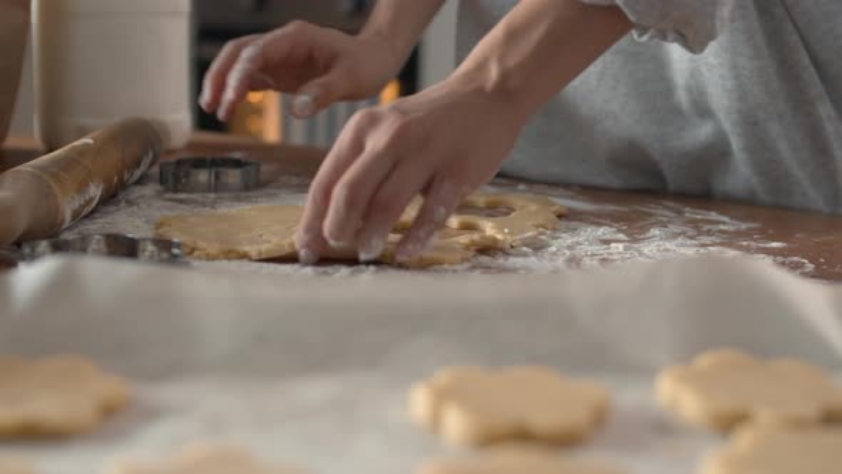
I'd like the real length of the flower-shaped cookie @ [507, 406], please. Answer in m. 0.074 m
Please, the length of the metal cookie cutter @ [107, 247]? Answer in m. 0.077 m
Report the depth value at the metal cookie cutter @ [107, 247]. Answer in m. 0.849 m
